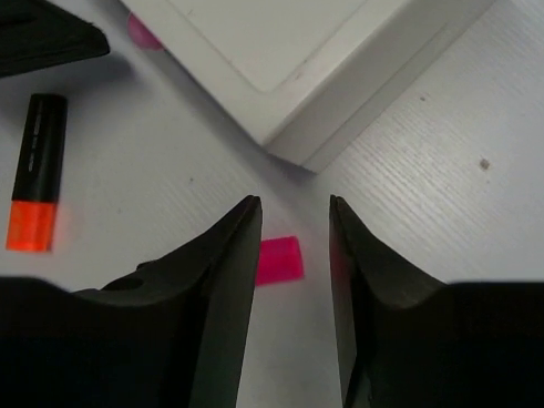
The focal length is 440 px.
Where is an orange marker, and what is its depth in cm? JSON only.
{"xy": [36, 194], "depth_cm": 28.0}
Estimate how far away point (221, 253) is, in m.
0.09
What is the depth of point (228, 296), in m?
0.10
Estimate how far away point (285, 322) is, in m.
0.27
